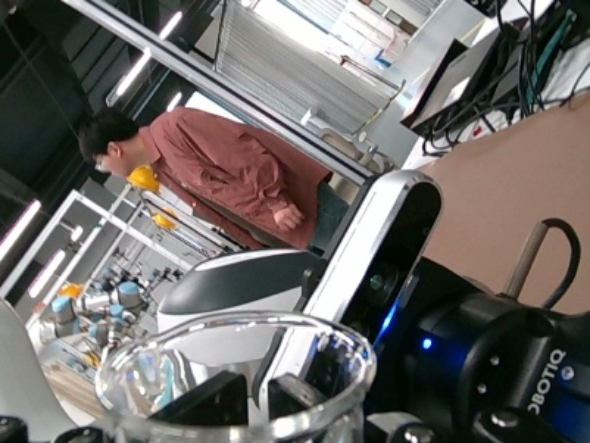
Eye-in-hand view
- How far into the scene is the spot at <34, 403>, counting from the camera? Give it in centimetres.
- 41.8 centimetres
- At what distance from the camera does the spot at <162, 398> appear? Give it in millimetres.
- 129 millimetres
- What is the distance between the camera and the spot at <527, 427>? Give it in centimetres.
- 9.6 centimetres
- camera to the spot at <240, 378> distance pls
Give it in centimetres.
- 14.2 centimetres
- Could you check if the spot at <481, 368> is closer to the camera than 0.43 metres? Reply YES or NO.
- YES
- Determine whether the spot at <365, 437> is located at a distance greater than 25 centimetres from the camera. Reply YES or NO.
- NO
